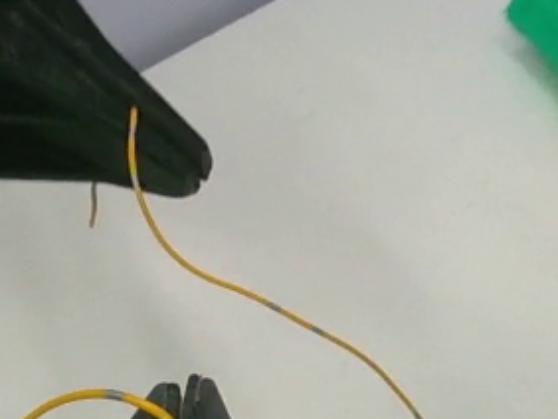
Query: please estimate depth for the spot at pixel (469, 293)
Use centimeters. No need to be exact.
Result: 42 cm
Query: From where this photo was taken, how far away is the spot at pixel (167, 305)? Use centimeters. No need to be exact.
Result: 48 cm
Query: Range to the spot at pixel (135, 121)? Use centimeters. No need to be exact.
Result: 21 cm
